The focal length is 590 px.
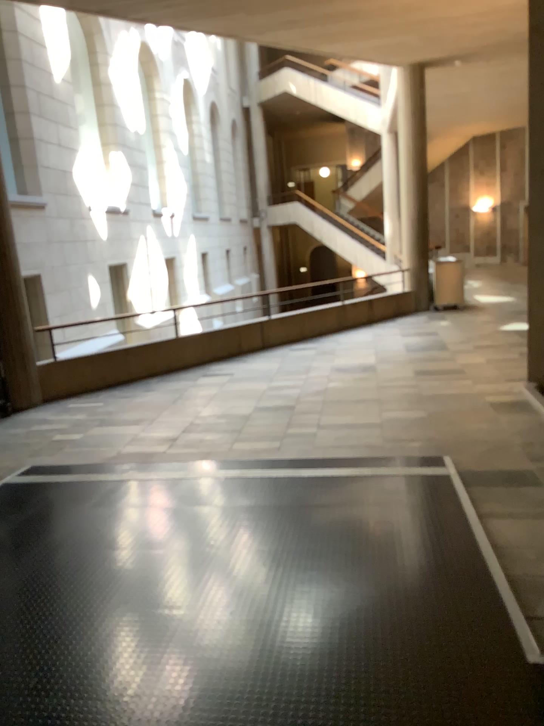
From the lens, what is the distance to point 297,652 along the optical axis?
2387mm

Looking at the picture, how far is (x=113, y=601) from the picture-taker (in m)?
2.85

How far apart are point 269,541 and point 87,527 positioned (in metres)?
1.18

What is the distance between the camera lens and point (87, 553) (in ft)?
11.1

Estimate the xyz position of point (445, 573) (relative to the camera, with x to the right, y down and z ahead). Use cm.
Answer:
(86, 108, 293)

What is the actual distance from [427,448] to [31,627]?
3235 millimetres

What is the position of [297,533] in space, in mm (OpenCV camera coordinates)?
(155, 1035, 3439)

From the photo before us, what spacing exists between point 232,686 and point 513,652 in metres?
1.10

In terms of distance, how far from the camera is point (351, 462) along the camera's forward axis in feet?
15.1

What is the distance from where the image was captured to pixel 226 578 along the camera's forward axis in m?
2.98

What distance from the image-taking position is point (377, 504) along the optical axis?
150 inches

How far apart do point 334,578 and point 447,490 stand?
1416 mm

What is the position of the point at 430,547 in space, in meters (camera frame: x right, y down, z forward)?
(0.86, 1.04, 3.20)

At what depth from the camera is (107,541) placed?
11.5ft

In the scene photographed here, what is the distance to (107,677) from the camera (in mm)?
2297

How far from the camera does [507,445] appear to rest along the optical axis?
15.9 feet
